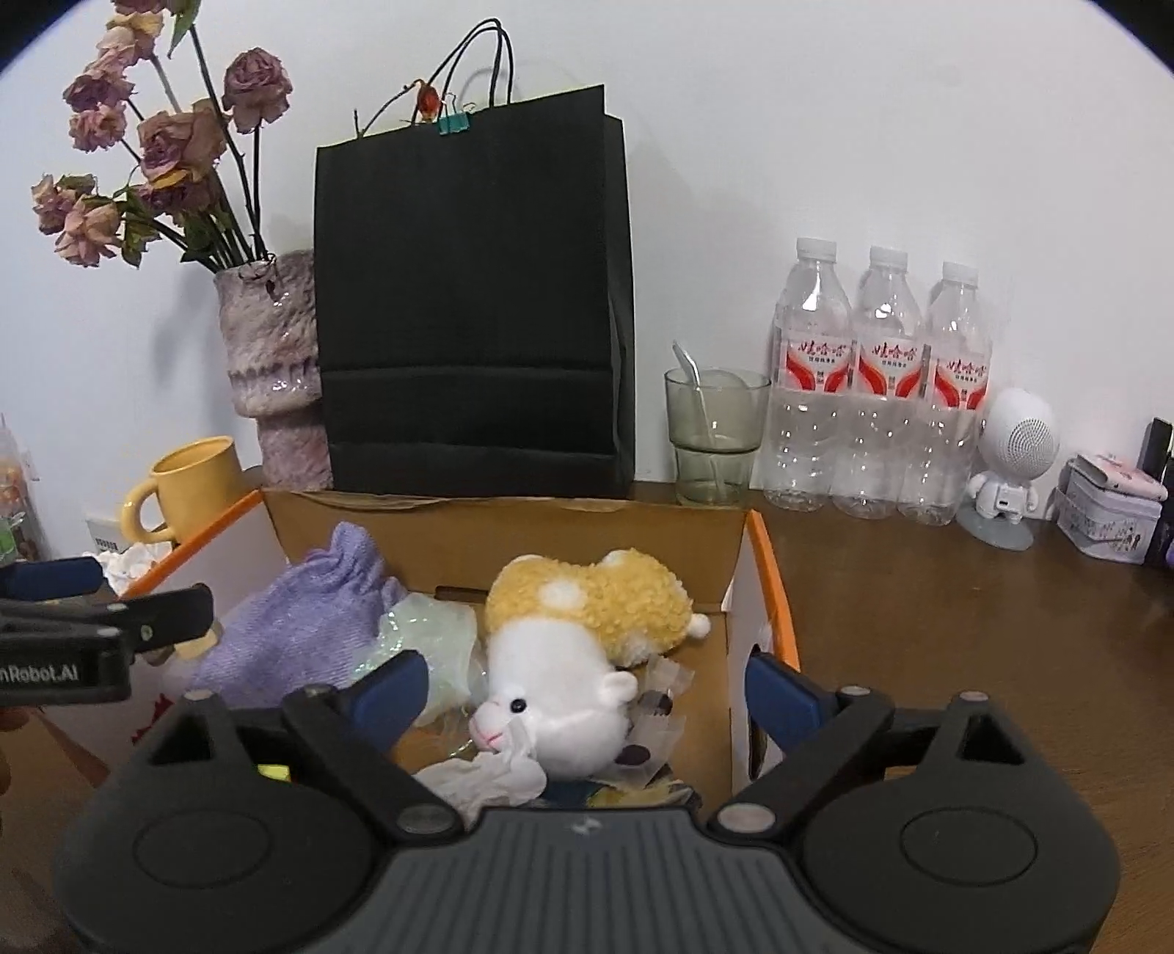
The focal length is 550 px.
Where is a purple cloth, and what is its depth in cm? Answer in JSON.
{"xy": [303, 630], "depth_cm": 23.9}
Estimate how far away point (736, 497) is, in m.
0.438
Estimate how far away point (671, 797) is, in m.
0.185
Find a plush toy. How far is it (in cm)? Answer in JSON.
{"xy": [625, 597], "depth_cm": 25.7}
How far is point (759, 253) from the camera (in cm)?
39.9
